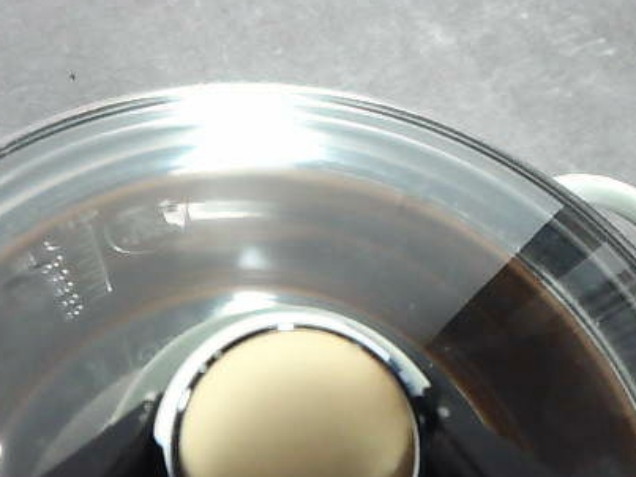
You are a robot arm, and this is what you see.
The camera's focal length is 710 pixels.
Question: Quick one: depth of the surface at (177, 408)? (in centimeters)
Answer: About 11.4 cm

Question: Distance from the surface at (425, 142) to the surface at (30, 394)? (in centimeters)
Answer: About 14.4 cm

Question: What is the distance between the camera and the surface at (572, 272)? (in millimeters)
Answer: About 208 mm

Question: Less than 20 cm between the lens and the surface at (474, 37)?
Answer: No

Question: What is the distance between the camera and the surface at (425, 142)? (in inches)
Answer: About 8.4 in

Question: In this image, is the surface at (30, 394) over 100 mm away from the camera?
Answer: Yes

